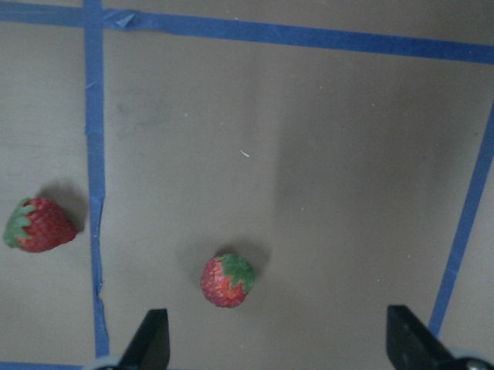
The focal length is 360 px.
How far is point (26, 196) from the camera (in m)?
0.22
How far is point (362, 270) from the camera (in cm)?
24.2
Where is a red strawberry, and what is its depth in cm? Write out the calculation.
Position in the image: (38, 227)
Edges: (34, 252), (49, 200)
Apparent size = √((49 − 34)² + (252 − 200)²) = 54 px
True size ≈ 3.0 cm
Depth = focal length × true size / apparent size = 360 × 3.0 / 54 = 20.0 cm
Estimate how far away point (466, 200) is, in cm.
22.8
